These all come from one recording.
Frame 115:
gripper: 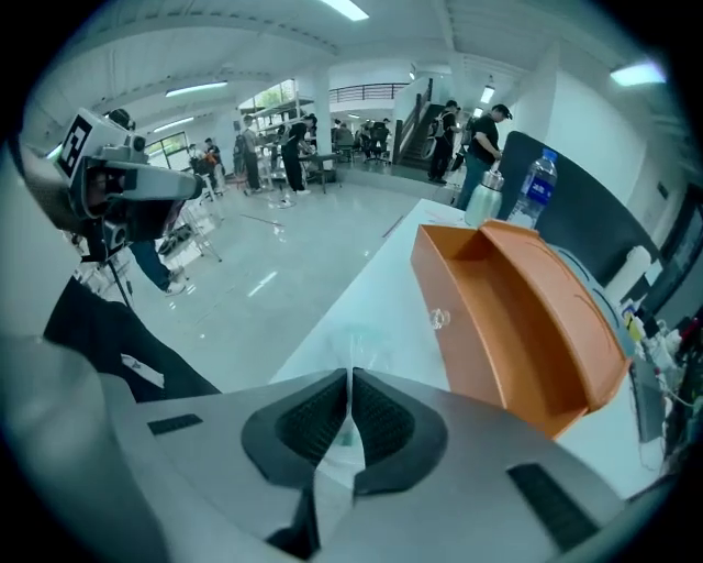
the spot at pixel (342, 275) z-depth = 1.4 m.
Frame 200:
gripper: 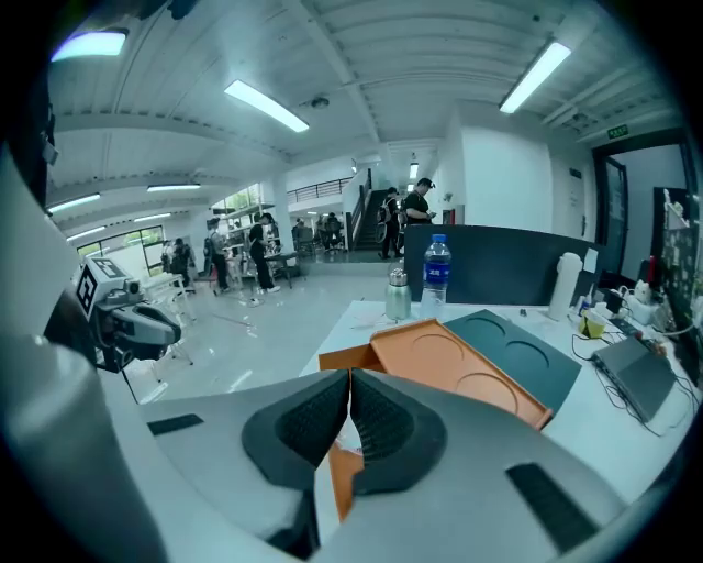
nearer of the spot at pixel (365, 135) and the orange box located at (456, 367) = The orange box located at (456, 367).
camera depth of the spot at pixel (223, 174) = 2.8 m.
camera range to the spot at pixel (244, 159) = 2.5 m.
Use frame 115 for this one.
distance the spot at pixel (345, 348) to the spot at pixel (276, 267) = 1.4 m.
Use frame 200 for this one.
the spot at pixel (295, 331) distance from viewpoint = 1.8 m.
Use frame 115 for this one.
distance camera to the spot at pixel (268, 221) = 2.0 m.
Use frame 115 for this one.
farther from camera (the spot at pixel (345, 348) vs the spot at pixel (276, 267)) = The spot at pixel (276, 267).
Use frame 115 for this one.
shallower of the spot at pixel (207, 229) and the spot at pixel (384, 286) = The spot at pixel (384, 286).
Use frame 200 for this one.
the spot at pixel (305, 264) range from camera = 3.9 m.
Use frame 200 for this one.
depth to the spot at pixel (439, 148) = 2.5 m.
